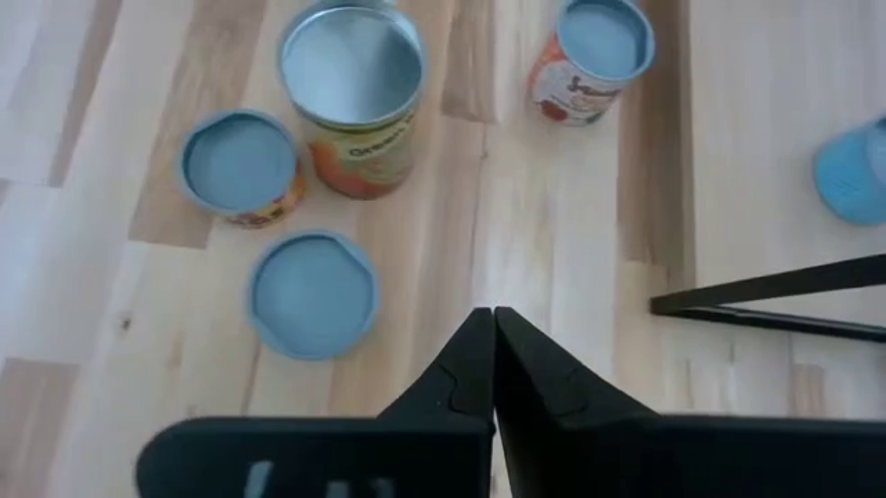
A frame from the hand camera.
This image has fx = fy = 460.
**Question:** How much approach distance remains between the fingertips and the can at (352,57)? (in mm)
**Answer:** 133 mm

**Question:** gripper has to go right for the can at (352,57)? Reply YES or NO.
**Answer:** NO

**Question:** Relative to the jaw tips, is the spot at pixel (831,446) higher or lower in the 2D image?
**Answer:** lower

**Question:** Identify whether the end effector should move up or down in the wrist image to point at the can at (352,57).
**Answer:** up

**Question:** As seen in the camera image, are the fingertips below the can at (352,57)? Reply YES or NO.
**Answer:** YES

